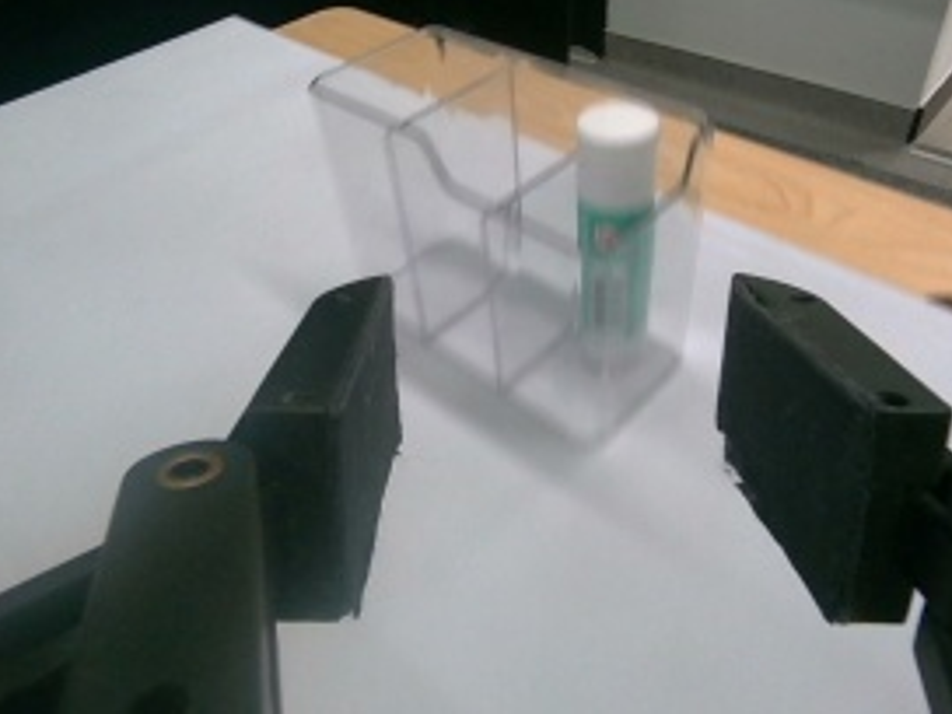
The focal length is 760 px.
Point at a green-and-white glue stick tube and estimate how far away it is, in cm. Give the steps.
Location: (621, 124)
Edges: (617, 103), (617, 362)
Apparent size = 362 − 103 = 259 px
True size ≈ 8.7 cm
Depth = focal length × true size ÷ apparent size = 760 × 8.7 ÷ 259 = 25.5 cm
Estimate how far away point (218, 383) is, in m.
0.301
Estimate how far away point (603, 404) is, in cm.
26.9
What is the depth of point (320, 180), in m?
0.408
